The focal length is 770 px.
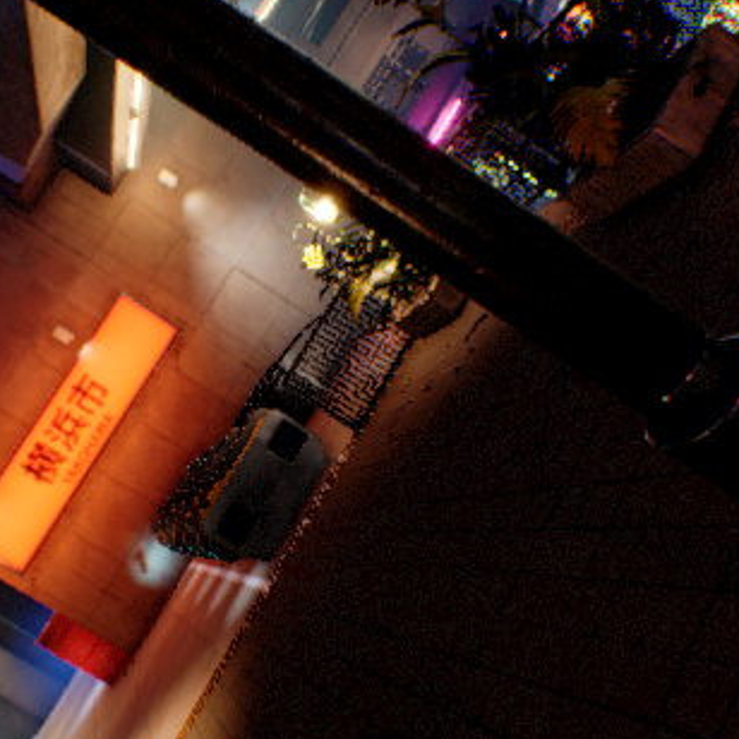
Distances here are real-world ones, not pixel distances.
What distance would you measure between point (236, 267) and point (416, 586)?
14.5 metres

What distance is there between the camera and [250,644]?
8409 millimetres

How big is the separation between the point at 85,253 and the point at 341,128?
1801cm

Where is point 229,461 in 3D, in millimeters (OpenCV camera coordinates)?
(-1967, 1303, 10328)

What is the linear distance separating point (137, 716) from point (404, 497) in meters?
7.61

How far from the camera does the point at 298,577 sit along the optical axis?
331 inches

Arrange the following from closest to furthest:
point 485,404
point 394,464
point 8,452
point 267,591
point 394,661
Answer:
1. point 394,661
2. point 485,404
3. point 394,464
4. point 267,591
5. point 8,452

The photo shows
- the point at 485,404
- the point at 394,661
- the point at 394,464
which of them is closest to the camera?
the point at 394,661

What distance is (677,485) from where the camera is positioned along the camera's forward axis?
152 inches

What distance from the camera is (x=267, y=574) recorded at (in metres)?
9.74

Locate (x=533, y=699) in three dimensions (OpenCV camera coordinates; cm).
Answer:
(75, 158, 367)

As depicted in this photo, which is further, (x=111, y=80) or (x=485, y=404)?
(x=111, y=80)

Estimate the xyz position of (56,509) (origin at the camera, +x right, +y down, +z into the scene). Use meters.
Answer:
(-7.07, 3.17, 16.10)

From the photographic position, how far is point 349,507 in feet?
27.4

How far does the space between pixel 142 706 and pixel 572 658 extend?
10.2 m

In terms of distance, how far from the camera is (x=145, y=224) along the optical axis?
18474mm

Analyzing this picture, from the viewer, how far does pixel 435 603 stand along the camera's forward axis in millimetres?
5165

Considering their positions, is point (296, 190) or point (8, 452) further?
point (296, 190)

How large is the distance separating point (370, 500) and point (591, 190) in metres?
3.40

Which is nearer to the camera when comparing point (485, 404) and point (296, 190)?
point (485, 404)

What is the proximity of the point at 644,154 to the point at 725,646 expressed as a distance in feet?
13.0

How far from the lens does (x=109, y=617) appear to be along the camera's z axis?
16.2 m

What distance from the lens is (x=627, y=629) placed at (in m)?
3.48
